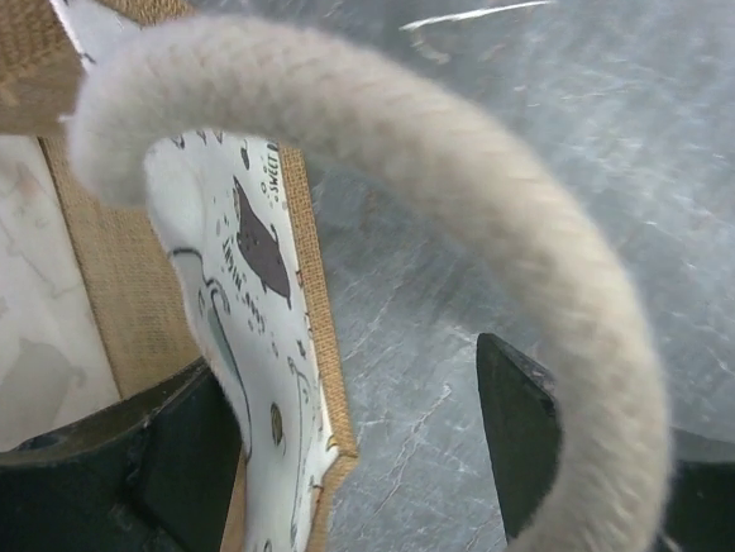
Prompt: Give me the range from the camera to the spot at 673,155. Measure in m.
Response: 0.237 m

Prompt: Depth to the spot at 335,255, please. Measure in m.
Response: 0.257 m

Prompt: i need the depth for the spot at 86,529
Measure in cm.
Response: 6.3 cm

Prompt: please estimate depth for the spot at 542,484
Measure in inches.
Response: 3.7 in

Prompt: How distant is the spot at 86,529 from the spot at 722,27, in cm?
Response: 29.4 cm

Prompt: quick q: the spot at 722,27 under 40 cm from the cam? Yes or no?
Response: yes

